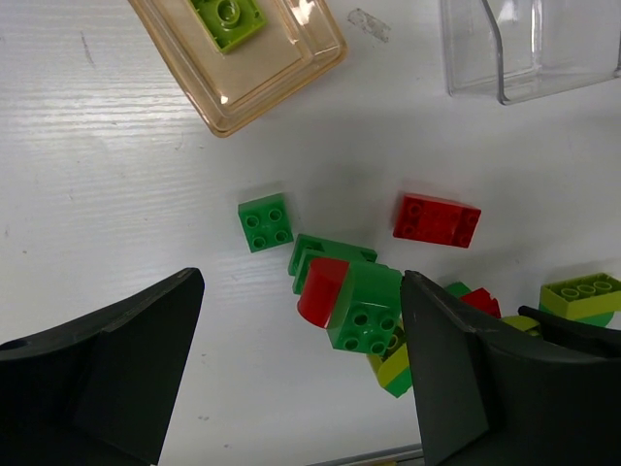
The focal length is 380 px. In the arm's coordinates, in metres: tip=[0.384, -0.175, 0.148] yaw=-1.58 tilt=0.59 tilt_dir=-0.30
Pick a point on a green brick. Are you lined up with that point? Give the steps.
Green brick: at (264, 217)
Where the gripper would land: (270, 208)
Offset right in the image ≈ -0.004 m
Offset up in the image ≈ -0.006 m
Image right, in the arm's axes = (cos(yaw), sin(yaw)) = (cos(-1.58), sin(-1.58)) = (-0.009, -1.000)
Image up, in the arm's axes = (-sin(yaw), cos(yaw)) = (1.000, -0.009)
Move = offset right * image right + offset up * image up = -0.004 * (-0.009, -1.000) + (-0.006) * (1.000, -0.009) = (-0.006, 0.004) m
Goal = tip + move = (0.384, -0.175) + (-0.006, 0.004) = (0.378, -0.171) m
Length of the move = sqrt((-0.006)^2 + 0.004^2) = 0.007 m
Lined up (within 0.02 m)? 0.007 < 0.02, so yes
